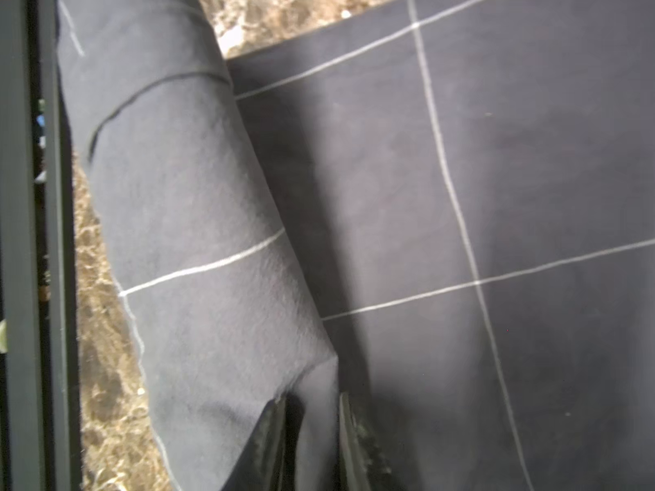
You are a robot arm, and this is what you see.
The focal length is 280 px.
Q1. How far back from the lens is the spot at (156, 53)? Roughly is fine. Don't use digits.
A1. Eight centimetres.

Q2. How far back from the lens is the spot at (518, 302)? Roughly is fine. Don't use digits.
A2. Eleven centimetres.

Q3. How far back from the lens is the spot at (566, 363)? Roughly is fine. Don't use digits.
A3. Eleven centimetres.

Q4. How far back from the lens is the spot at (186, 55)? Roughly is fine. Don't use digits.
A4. Eight centimetres.

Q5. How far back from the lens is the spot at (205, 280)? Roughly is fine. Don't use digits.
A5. Eight centimetres.

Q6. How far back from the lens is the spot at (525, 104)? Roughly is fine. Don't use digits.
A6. Eleven centimetres.

